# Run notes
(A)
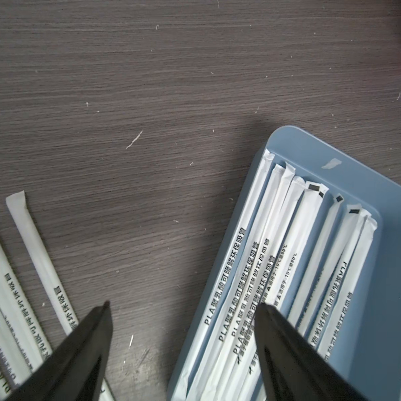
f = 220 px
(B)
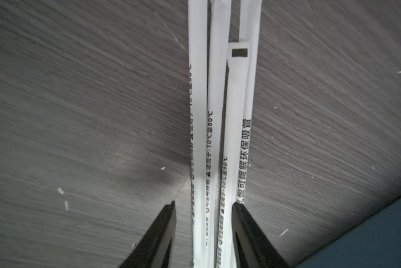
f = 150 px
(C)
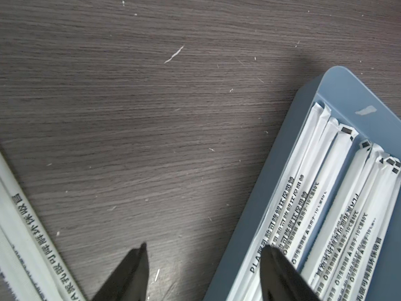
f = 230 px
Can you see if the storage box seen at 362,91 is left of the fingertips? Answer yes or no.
No
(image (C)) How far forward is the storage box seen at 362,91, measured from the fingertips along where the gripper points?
15.1 cm along the approach axis.
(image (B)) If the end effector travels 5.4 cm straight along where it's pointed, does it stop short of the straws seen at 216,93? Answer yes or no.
No
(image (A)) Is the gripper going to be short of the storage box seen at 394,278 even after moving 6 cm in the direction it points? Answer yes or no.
Yes
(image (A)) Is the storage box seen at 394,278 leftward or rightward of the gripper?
Looks like right.
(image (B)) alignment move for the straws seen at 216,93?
The offset is 1.1 cm right and 6.3 cm up.
